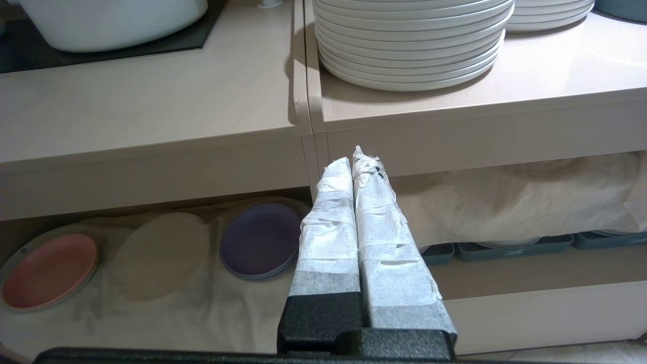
Prompt: Say the depth of the spot at (566, 217). Give it in mm. Number only.
Response: 671

Prompt: how far away is the spot at (216, 298) from the camera in this shot
Give it in mm. Number only.
Response: 699

Prompt: Let me check the distance from the spot at (470, 49) to the spot at (207, 175). Give it in mm. Number only.
Response: 340

Prompt: closer one? the spot at (512, 217) / the spot at (198, 151)
Response: spot at (198, 151)

Prompt: How far does the camera sit from the spot at (207, 175), in mm? Number only.
Response: 408

Prompt: Compute the depth of the spot at (470, 49) in camera coordinates. Give it in mm. Number only.
Response: 350

